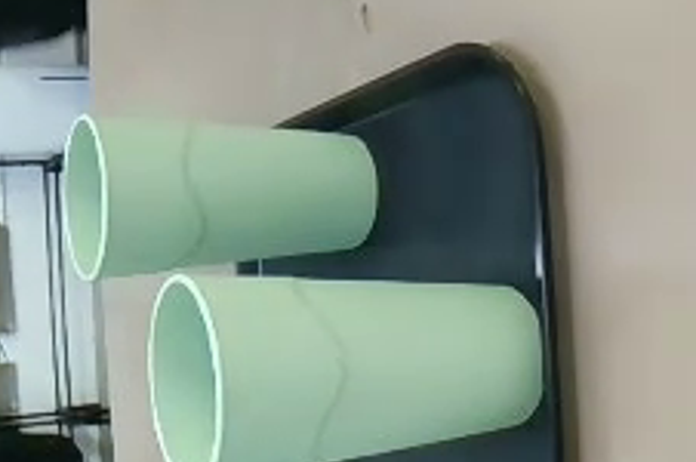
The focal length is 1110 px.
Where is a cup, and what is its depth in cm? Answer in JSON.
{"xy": [278, 374], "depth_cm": 41.6}
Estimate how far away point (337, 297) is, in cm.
44.6
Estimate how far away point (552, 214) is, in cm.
47.4
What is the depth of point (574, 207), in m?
0.463
